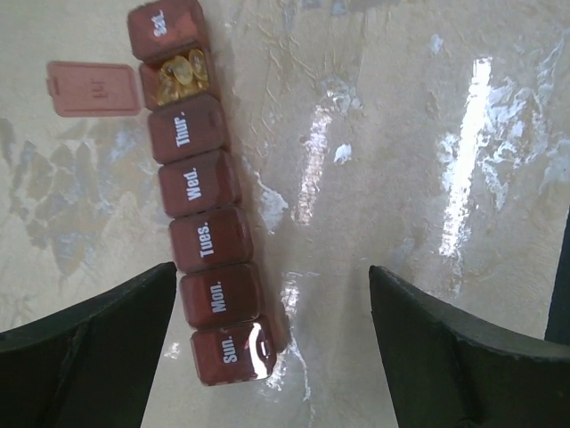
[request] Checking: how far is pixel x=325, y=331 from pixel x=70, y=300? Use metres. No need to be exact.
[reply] Roughly 0.16 m.
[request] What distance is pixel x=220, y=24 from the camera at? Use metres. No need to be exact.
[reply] About 0.20 m.
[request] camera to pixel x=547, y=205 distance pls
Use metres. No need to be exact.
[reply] Estimated at 0.16 m.
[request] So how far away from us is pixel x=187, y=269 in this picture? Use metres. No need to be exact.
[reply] I'd estimate 0.17 m.
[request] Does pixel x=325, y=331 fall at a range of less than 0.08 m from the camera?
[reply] no
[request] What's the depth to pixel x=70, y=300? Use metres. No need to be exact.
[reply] Maybe 0.22 m.
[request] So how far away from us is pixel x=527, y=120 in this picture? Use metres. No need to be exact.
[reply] The camera is 0.16 m from pixel x=527, y=120.
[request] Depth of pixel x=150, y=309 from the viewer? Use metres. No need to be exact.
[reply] Looks like 0.12 m.
